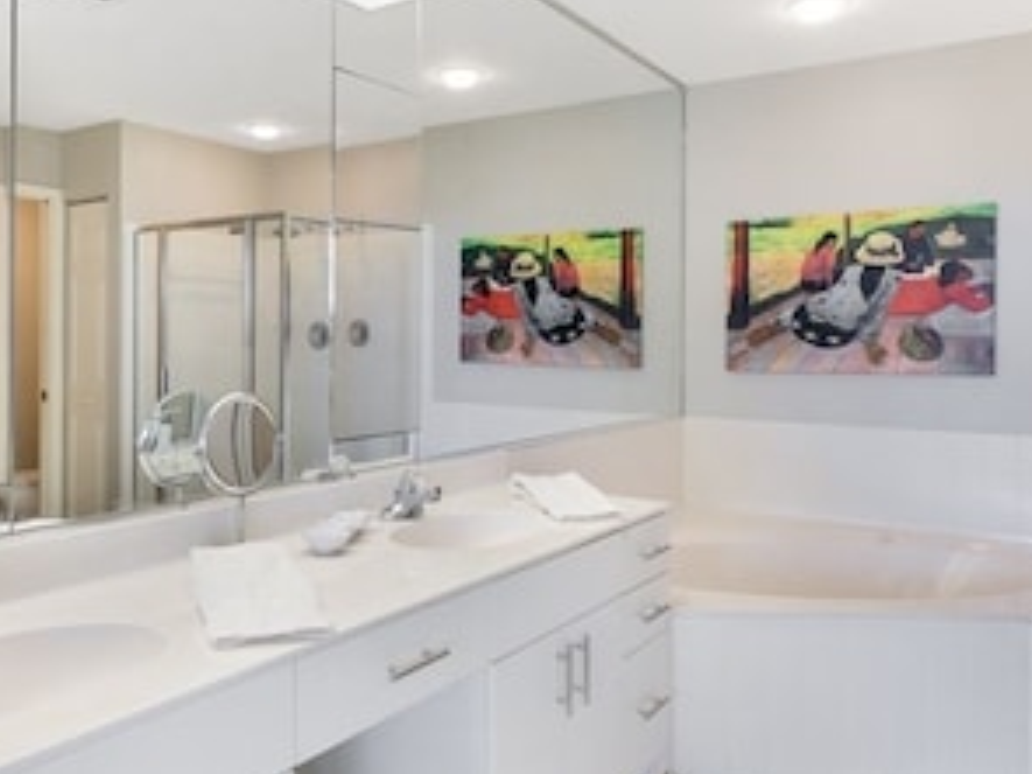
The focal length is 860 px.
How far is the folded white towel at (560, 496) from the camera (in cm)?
233.2
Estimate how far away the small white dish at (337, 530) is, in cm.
185.4
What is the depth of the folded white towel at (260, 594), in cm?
143.3
